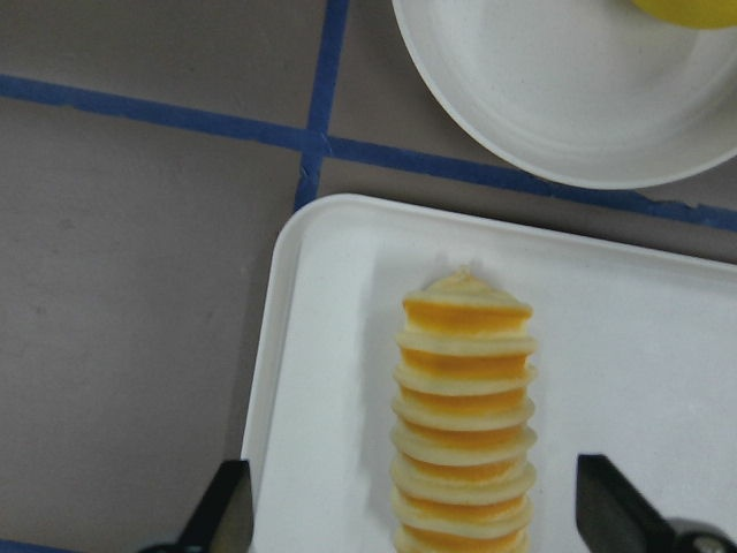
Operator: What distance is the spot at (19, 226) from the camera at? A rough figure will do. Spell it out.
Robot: Twenty-five centimetres
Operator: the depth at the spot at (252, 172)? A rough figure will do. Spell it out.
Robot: Twenty-five centimetres
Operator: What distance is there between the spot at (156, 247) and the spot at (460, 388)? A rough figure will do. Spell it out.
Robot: Sixteen centimetres
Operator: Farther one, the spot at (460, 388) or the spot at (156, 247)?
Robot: The spot at (156, 247)
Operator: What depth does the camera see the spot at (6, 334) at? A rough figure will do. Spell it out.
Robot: Twenty-six centimetres
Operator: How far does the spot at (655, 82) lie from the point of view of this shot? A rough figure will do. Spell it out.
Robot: Twenty-four centimetres
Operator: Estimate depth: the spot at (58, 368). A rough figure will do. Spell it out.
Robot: Twenty-seven centimetres
